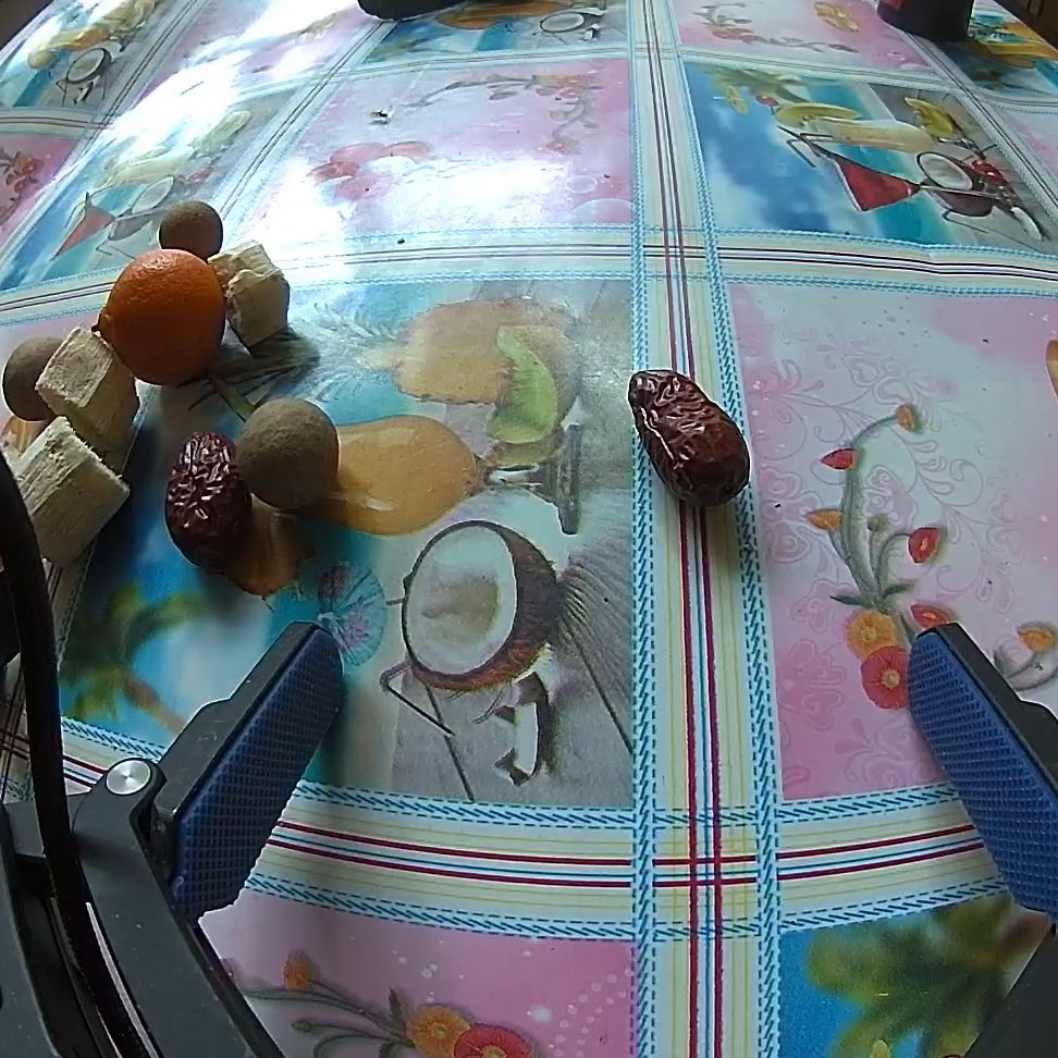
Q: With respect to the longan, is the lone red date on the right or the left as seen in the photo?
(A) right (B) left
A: (A) right
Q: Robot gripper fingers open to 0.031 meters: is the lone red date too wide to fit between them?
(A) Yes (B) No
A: (B) No
